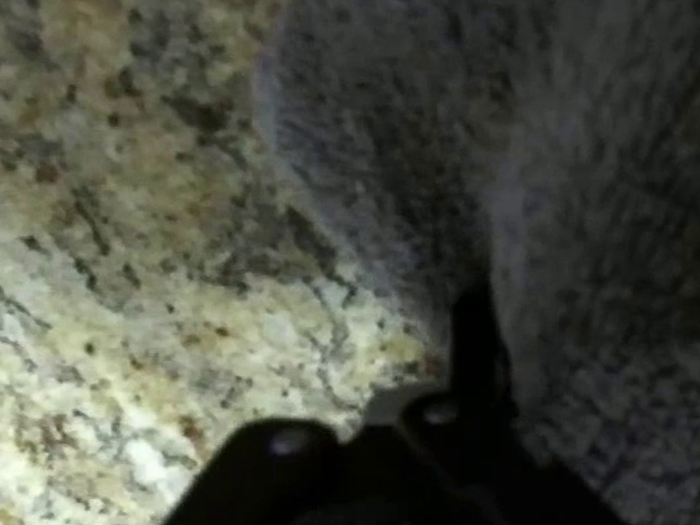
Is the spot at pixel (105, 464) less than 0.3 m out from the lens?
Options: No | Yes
Yes
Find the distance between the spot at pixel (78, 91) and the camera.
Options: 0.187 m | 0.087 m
0.187 m
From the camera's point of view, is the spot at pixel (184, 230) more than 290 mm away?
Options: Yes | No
No
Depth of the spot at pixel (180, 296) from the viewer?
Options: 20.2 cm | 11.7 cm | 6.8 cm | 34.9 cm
20.2 cm
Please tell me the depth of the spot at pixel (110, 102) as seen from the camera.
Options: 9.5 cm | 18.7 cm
18.7 cm
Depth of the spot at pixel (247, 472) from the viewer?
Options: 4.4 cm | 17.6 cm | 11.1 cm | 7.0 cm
11.1 cm
